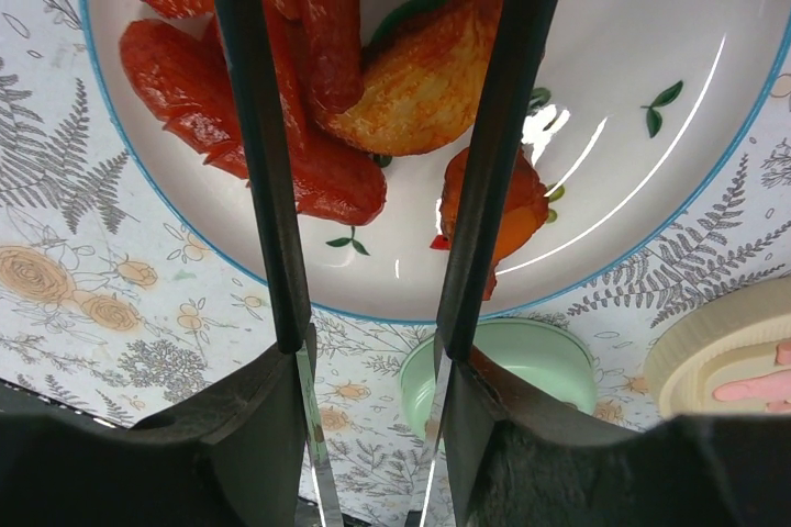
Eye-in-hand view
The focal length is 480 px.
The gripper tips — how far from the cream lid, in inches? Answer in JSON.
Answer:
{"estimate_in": 7.7}
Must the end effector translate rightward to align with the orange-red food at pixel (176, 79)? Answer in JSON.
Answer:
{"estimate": false}
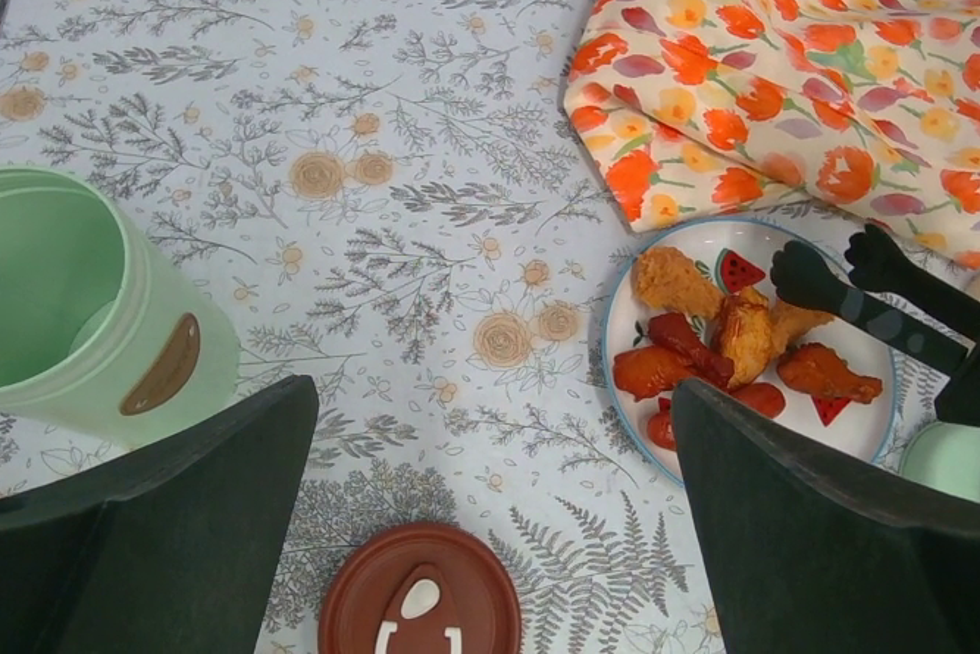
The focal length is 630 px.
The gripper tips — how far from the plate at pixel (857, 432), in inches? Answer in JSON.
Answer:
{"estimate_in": 14.5}
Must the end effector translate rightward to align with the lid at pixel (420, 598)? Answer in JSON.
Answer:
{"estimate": false}
